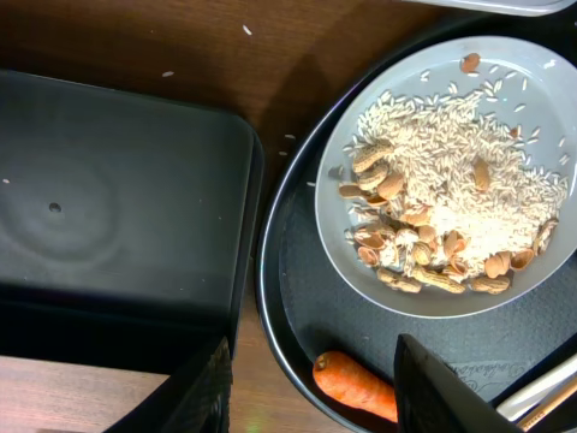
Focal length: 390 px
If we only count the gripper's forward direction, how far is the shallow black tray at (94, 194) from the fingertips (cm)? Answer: 16.9 centimetres from the fingertips.
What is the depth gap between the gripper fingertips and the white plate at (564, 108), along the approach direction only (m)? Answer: Estimated 0.172 metres.
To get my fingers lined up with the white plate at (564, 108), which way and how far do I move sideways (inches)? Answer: 6.0 inches right, roughly.
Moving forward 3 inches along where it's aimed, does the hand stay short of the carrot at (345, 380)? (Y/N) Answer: Y
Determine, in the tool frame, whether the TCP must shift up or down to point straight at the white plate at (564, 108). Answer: Move up.
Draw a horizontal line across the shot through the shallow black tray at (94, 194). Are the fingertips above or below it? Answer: The fingertips appear below the shallow black tray at (94, 194) in the shot.
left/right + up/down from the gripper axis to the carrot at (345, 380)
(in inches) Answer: Move 0.9 inches right and 6.7 inches down.
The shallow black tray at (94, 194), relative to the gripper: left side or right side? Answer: Going by the photo, left.
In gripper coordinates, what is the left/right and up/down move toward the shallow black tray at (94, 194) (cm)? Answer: You'd move 14.8 centimetres left and 2.9 centimetres down.
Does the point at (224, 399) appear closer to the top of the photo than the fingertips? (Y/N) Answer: N.
